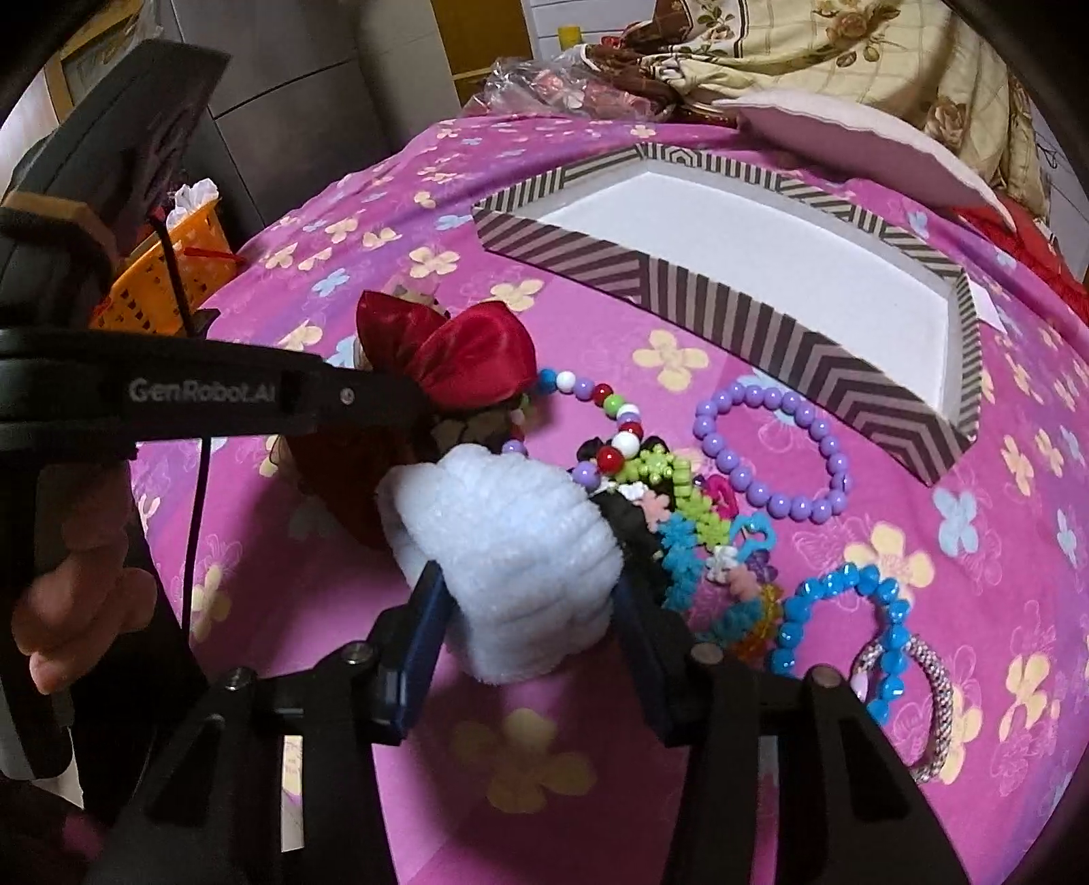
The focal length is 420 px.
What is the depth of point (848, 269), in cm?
21.2
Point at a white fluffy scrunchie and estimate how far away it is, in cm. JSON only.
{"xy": [531, 560], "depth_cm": 10.5}
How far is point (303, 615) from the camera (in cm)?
15.0
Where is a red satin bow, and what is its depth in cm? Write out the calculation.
Position in the image: (474, 361)
Edge pixels: (441, 411), (448, 319)
Size in pixels = √((448 - 441)² + (411 - 319)²) = 92 px
Real size ≈ 3.4 cm
Distance from the camera = focal length · real size / size in pixels = 420 · 3.4 / 92 = 15.5 cm
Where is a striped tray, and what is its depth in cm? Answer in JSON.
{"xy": [697, 308], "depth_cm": 18.0}
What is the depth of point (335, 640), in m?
0.14
